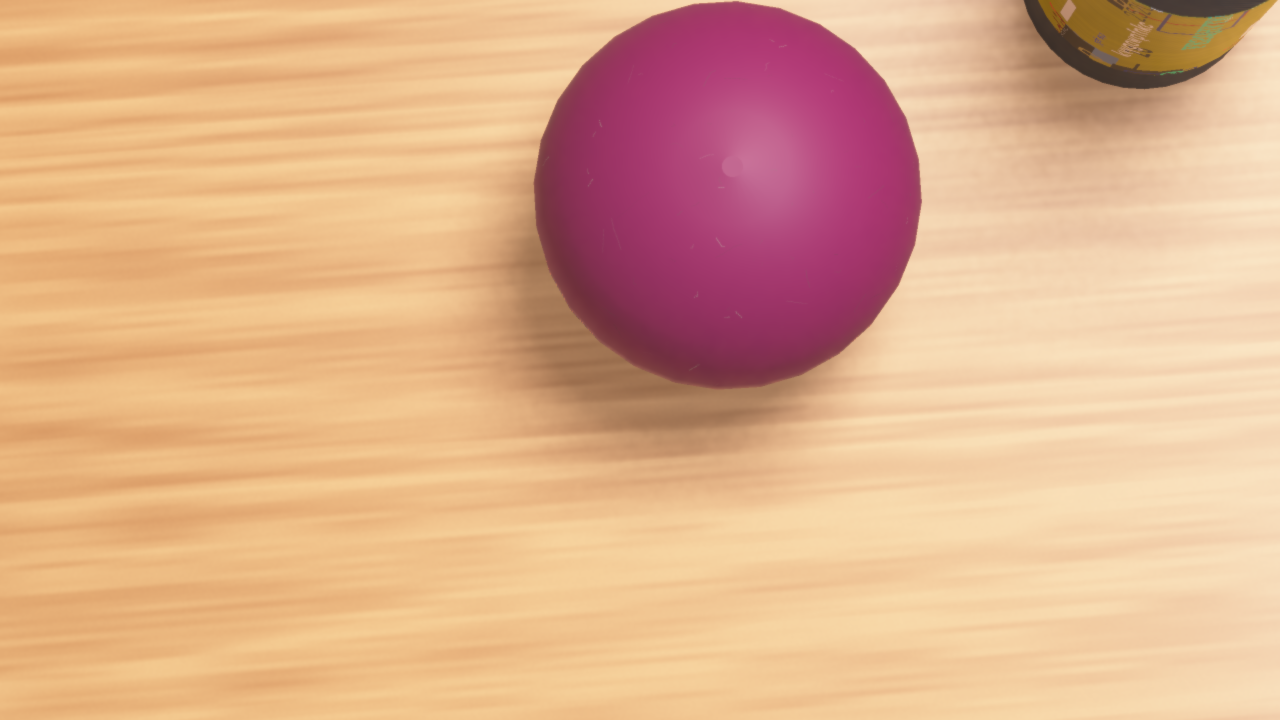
Based on this photo, what's the distance between pixel (681, 334) and the ball at (727, 195)? Use a full sentence. The Euclidean distance from pixel (681, 334) to the ball at (727, 195) measures 2.6 cm.
I'd like the distance from the camera to pixel (946, 684). Use a full sentence. Looking through the camera, pixel (946, 684) is about 62.2 cm away.
What's the camera's distance to the ball at (727, 195)? Use a full sentence. The distance from the camera to the ball at (727, 195) comes out to 56.3 cm.
In the actual world, pixel (807, 177) is how far from pixel (658, 152)? Use a full sentence. Pixel (807, 177) and pixel (658, 152) are 2.5 cm apart.
